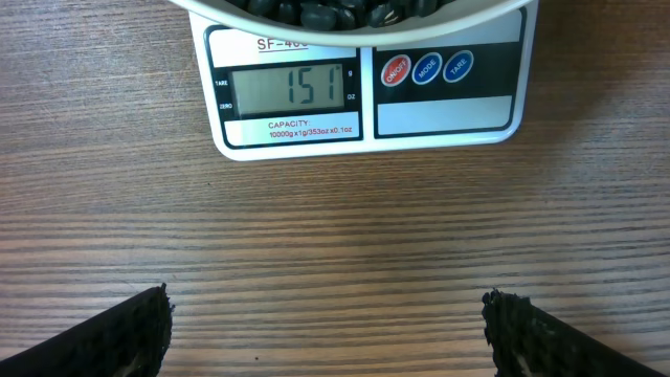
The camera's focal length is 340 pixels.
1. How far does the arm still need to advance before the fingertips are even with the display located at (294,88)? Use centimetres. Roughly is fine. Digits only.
9
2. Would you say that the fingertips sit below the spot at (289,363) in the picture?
no
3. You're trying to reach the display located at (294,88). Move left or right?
left
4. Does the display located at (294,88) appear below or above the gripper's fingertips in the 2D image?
above
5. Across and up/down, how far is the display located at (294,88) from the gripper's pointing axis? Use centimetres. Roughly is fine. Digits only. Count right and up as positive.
[-2, 4]
